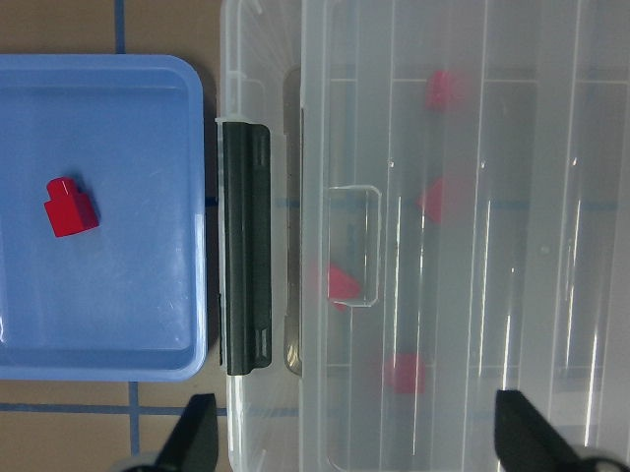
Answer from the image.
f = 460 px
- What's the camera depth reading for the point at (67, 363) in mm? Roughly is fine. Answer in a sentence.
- From where the picture was taken, the point at (67, 363) is about 497 mm away.
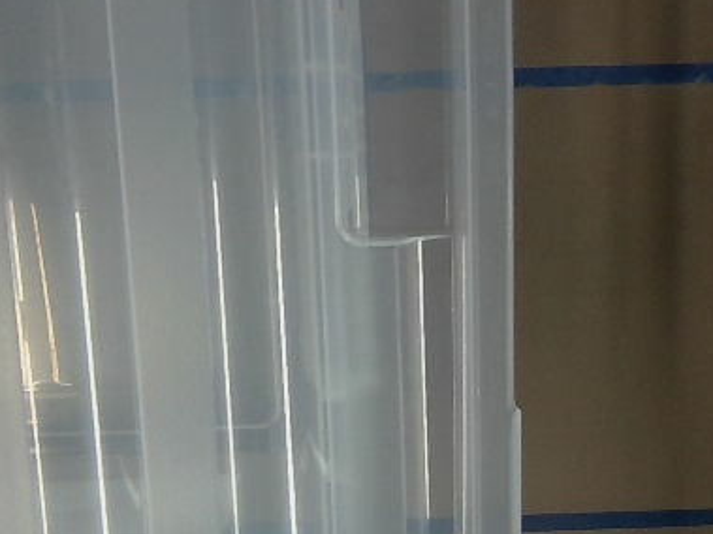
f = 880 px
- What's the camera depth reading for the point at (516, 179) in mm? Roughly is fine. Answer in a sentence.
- From where the picture was taken, the point at (516, 179) is about 451 mm away.
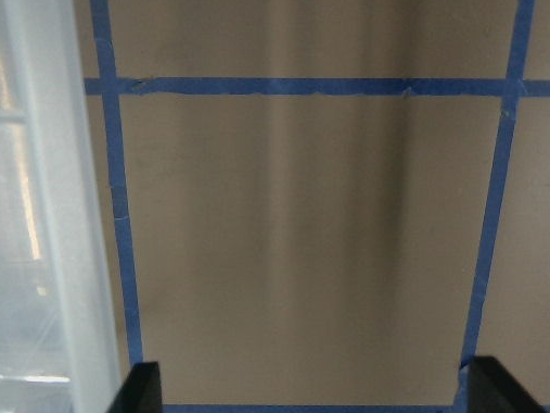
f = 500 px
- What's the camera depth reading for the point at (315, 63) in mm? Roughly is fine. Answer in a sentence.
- From where the picture was taken, the point at (315, 63) is about 289 mm away.
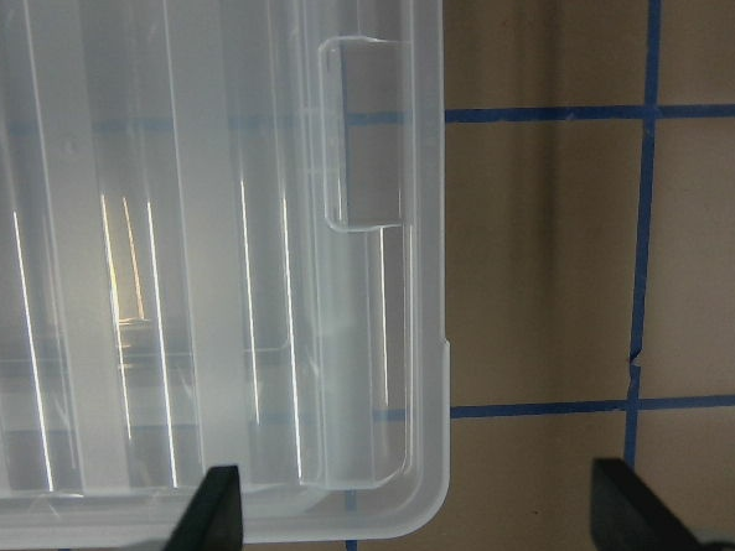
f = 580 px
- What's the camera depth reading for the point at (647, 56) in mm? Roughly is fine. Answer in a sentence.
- From where the picture was taken, the point at (647, 56) is about 432 mm away.
